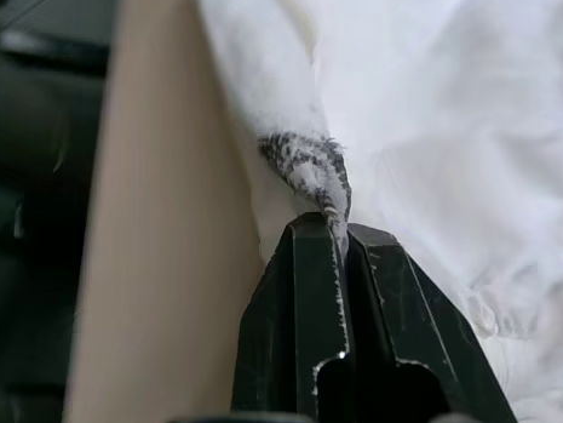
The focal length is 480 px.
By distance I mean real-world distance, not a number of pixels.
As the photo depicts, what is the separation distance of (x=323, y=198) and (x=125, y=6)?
6.51 inches

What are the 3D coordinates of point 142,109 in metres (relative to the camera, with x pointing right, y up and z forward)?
(-0.056, 0.041, 0.194)

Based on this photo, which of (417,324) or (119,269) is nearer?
(417,324)

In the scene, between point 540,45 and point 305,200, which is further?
point 540,45

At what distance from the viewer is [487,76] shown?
0.675 feet

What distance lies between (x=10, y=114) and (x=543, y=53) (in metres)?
0.36

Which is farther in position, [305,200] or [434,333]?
[305,200]

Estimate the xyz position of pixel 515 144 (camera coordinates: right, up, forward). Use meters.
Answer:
(0.096, 0.027, 0.193)

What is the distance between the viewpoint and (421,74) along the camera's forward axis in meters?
0.20

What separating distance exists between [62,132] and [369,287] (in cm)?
41.3

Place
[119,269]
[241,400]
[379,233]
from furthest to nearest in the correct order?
[119,269] > [379,233] > [241,400]

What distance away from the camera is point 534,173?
19.1 centimetres

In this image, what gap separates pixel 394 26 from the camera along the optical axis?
207mm

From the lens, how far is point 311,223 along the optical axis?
0.08 metres

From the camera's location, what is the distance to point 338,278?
0.221 ft

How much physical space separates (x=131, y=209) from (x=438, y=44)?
0.15 meters

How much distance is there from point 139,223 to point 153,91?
0.183 ft

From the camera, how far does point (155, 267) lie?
17.9cm

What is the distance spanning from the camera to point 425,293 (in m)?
0.07

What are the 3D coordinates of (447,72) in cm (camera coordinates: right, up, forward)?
(7.1, 6.0, 20.2)

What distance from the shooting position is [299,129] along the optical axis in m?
0.09

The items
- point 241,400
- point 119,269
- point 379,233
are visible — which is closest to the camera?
point 241,400

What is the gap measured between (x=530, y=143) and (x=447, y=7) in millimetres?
76
